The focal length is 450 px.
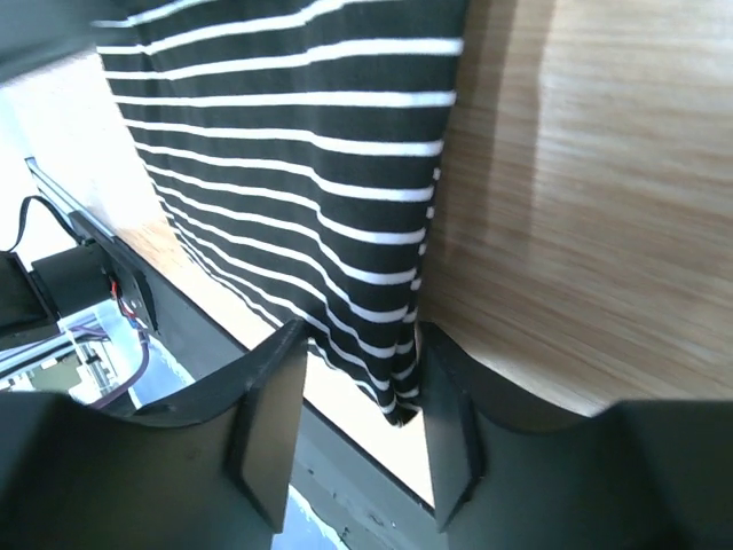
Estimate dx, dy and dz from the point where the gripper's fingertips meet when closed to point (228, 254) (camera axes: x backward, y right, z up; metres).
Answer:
(-0.051, -0.060, 0.027)

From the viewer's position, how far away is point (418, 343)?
0.137 m

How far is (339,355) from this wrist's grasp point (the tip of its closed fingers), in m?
0.014

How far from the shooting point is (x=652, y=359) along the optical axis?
0.098 m

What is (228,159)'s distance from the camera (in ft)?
0.547

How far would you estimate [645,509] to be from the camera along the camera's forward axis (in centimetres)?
3.1

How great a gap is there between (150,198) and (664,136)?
30.4cm

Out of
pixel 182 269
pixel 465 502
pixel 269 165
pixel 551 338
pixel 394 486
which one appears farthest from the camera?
pixel 182 269

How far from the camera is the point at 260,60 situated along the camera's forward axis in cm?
13.0

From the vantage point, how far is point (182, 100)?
170mm

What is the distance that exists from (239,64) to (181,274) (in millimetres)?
225

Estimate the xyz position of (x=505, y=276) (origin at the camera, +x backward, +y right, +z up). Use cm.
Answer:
(-11.8, 3.6, -0.1)

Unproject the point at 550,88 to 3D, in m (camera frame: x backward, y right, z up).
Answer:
(-0.090, 0.037, 0.038)

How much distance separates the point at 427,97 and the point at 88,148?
378 mm

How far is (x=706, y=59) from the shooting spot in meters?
0.072

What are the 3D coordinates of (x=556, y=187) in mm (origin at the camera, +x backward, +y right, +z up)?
(-98, 41, 19)

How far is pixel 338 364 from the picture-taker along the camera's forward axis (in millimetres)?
161

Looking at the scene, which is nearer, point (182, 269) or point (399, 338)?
point (399, 338)

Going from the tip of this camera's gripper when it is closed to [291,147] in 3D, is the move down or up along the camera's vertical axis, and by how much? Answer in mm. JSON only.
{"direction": "up", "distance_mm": 57}

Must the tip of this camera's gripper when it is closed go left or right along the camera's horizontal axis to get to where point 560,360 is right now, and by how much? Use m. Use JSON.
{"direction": "right", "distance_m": 0.053}

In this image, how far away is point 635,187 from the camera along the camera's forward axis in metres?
0.087

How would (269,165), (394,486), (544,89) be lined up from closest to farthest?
1. (544,89)
2. (269,165)
3. (394,486)

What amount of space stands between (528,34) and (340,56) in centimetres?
3.9

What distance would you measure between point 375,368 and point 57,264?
0.418 m

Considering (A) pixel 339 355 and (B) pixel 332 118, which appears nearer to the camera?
(B) pixel 332 118

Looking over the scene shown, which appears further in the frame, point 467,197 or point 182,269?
point 182,269

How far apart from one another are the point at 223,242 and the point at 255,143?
61mm
